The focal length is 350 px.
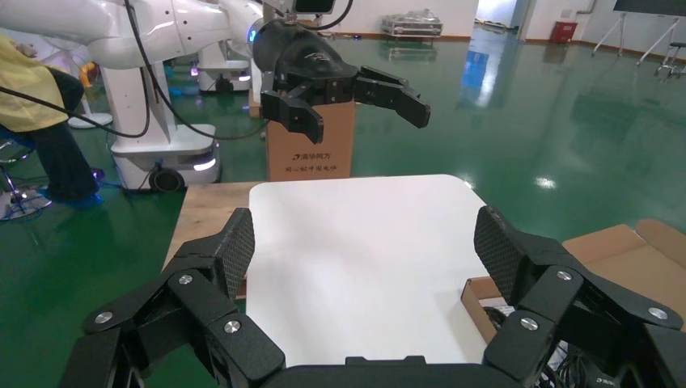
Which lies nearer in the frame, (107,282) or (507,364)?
(507,364)

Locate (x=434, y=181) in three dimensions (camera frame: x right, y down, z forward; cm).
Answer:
(24.5, -4.5, 96.4)

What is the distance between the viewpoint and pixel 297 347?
549 millimetres

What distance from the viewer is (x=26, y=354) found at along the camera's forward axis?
55.52 inches

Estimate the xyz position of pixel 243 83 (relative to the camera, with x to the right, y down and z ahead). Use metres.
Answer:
(-1.309, -1.469, 4.515)

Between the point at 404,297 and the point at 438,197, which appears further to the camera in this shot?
the point at 438,197

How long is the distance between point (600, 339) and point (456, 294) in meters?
0.575

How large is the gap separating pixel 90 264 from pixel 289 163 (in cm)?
117.0

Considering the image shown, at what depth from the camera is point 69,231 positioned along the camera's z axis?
206.7 centimetres

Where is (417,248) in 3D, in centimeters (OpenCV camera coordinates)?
(15.1, 10.6, 74.2)

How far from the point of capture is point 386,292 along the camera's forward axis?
0.645m

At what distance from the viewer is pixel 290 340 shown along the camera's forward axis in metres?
0.559

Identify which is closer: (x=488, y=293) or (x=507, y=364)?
(x=507, y=364)

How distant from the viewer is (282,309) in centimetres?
61.3

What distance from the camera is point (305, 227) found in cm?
80.7

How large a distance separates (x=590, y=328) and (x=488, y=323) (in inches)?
20.05

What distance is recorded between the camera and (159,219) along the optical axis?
7.081ft

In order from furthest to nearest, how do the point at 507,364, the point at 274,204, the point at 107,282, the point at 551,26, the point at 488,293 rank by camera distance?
1. the point at 551,26
2. the point at 107,282
3. the point at 274,204
4. the point at 488,293
5. the point at 507,364

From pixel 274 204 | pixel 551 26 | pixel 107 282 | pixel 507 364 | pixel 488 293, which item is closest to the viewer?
pixel 507 364

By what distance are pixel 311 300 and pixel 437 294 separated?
0.227 meters

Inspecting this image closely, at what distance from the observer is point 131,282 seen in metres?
1.734

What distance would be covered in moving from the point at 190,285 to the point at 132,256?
2.124 metres

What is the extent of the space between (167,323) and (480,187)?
2639 millimetres
